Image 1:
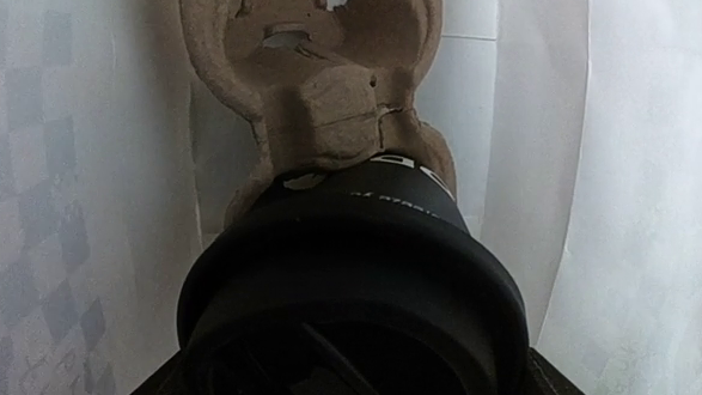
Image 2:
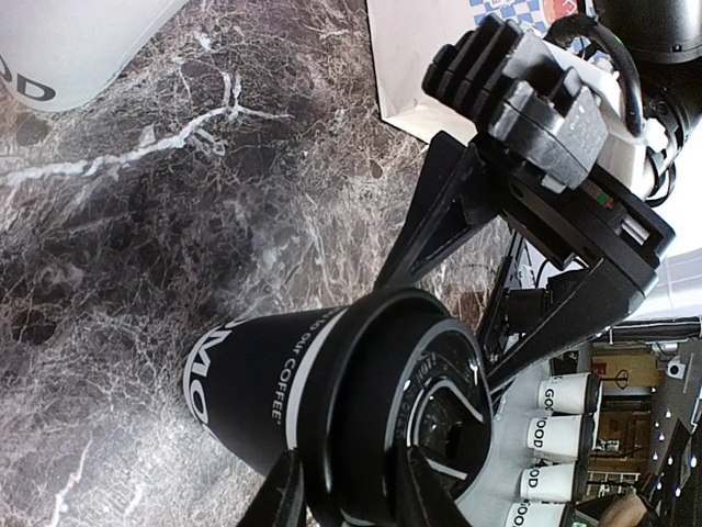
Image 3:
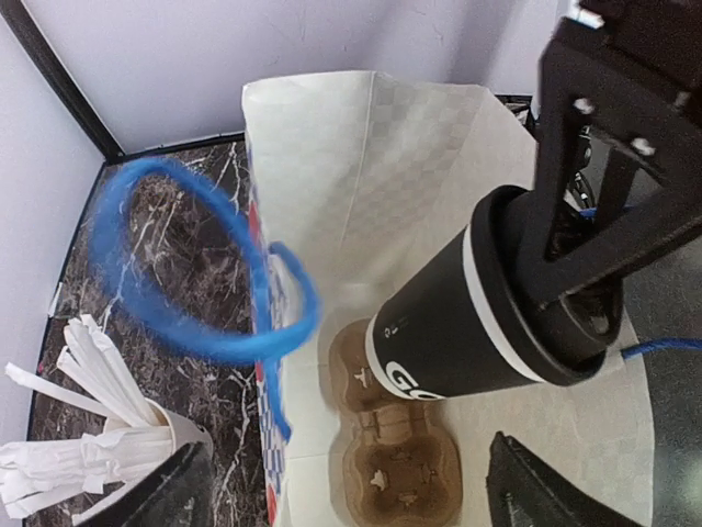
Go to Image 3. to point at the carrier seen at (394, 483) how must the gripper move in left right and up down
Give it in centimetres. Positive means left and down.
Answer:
(-4.9, +24.4)
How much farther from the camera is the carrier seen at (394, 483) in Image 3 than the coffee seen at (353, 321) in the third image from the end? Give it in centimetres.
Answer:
26.2
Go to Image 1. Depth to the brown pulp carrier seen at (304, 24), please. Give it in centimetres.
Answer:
15.9
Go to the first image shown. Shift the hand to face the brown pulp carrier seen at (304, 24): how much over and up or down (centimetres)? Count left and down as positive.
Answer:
(+2.1, -7.1)
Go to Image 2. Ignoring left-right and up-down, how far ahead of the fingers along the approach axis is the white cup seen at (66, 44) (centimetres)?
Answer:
3.6
